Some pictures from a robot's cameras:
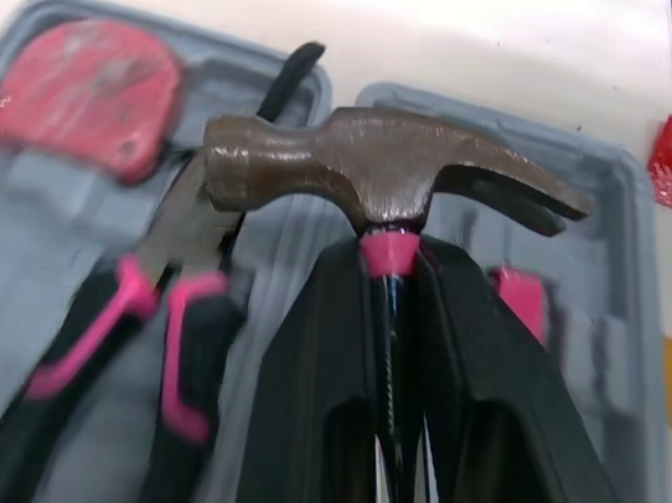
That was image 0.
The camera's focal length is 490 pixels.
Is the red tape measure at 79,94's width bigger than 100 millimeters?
No.
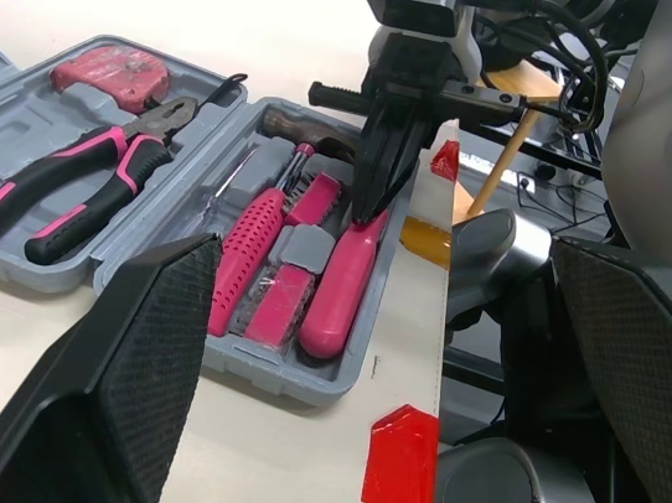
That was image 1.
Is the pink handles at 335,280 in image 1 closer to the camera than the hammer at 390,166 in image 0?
No.
